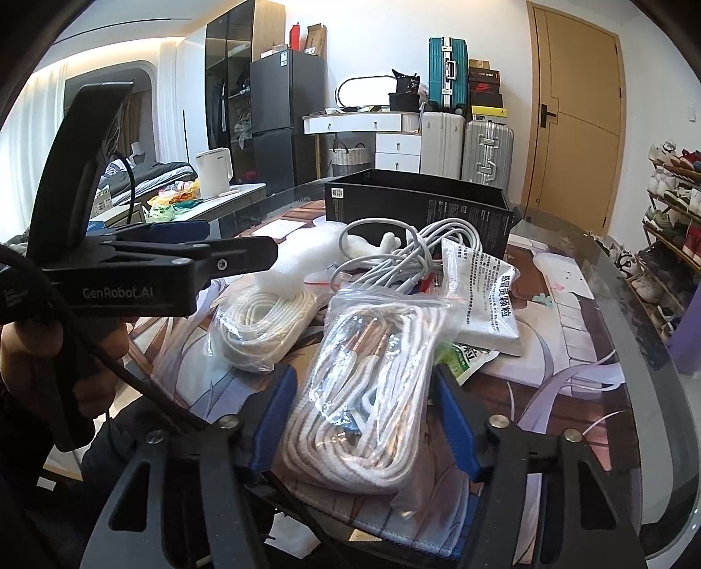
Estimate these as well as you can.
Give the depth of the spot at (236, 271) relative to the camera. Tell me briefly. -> About 12 cm.
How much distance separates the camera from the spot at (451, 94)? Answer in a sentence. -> The spot at (451, 94) sits about 137 cm away.
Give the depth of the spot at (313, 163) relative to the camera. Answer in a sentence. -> It's 223 cm away.
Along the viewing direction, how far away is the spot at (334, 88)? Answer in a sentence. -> I'd estimate 194 cm.
